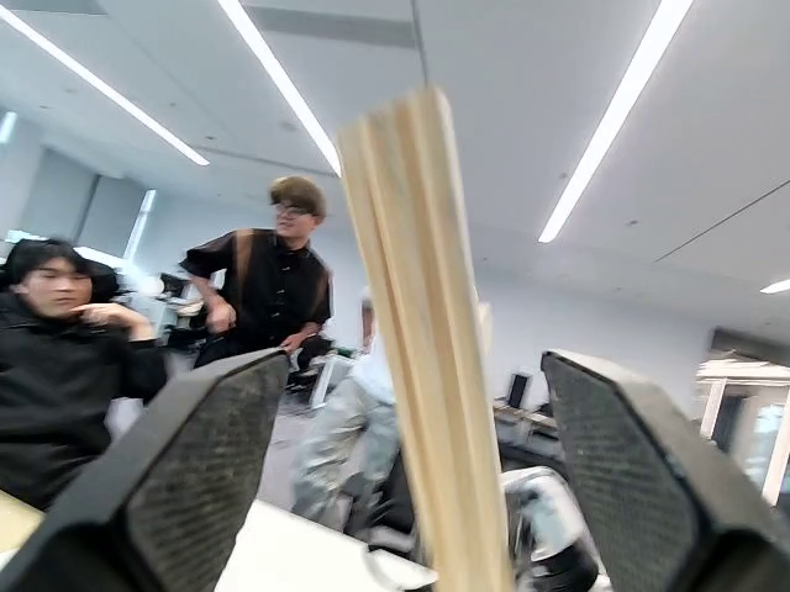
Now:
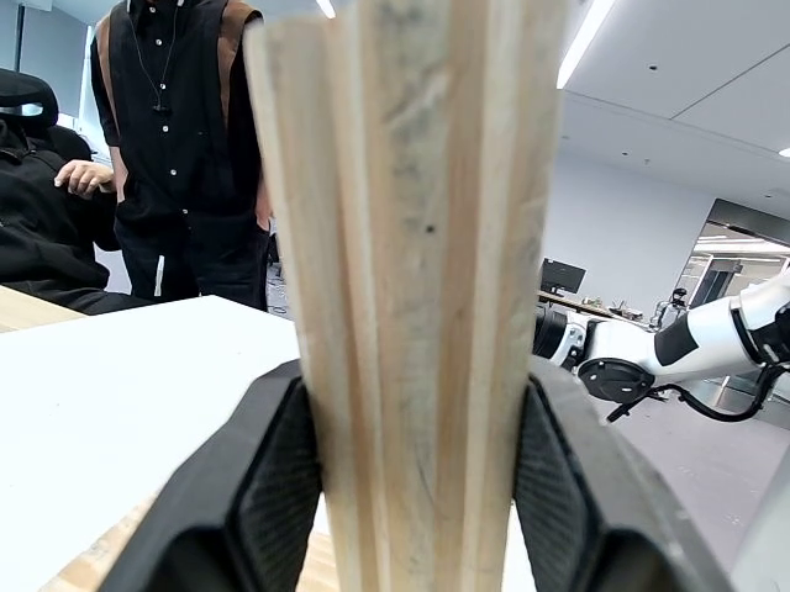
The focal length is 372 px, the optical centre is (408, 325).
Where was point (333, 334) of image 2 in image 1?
moved
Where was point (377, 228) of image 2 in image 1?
moved
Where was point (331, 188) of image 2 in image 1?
moved
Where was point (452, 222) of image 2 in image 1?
moved
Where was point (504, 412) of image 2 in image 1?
moved
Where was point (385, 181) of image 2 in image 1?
moved
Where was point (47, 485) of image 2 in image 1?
out of view
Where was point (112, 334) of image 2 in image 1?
hidden
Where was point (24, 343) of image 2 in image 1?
out of view
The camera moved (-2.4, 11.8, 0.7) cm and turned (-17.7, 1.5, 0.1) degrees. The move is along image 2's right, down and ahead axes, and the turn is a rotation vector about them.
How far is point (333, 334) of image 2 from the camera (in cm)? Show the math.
Same point in image 1: it moved, so can't triangulate
Depth ~ 7.0 cm
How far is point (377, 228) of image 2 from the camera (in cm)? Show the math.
Same point in image 1: it moved, so can't triangulate
Depth ~ 6.3 cm
